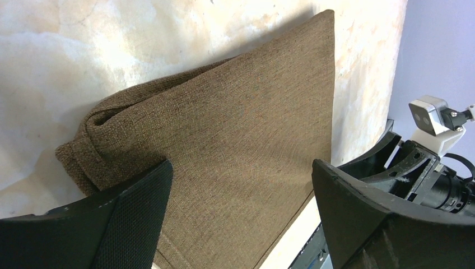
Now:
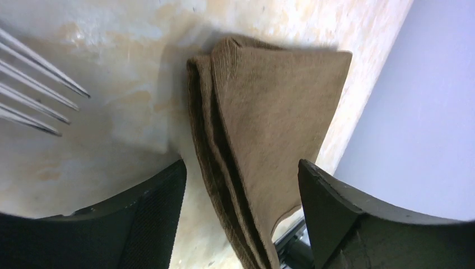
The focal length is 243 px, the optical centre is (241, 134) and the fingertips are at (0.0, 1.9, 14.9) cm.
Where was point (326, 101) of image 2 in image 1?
[317, 79]
